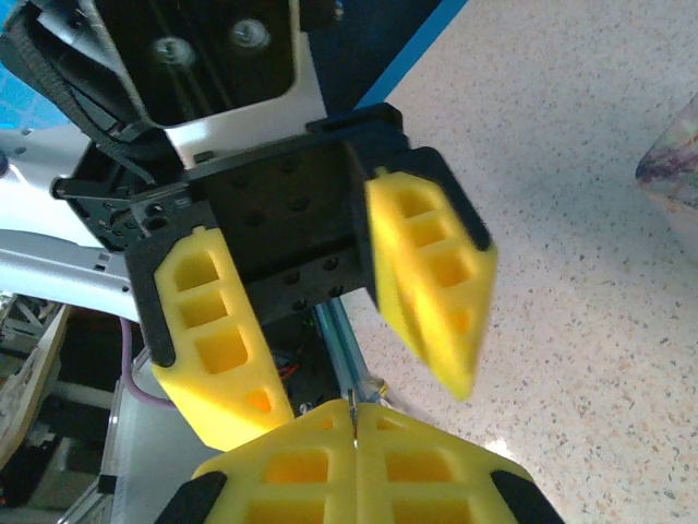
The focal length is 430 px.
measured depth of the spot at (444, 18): 0.572 m
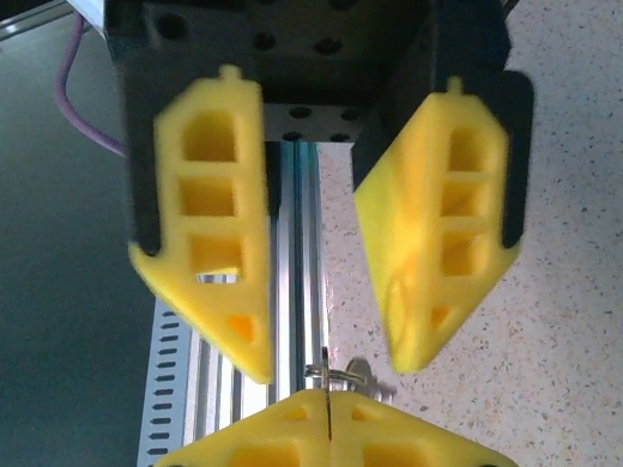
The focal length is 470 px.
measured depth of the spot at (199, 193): 0.095 m
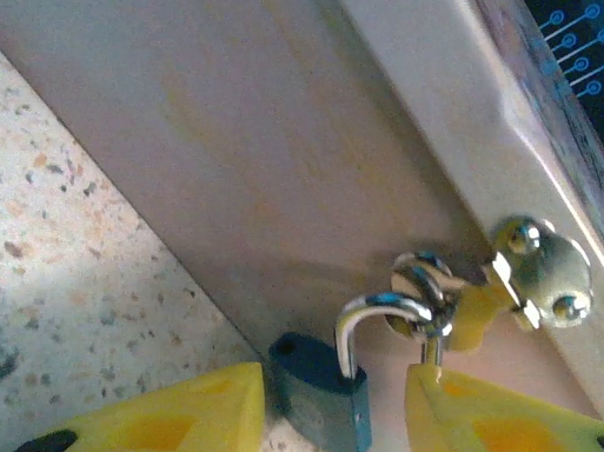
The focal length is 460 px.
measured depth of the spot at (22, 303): 0.089 m
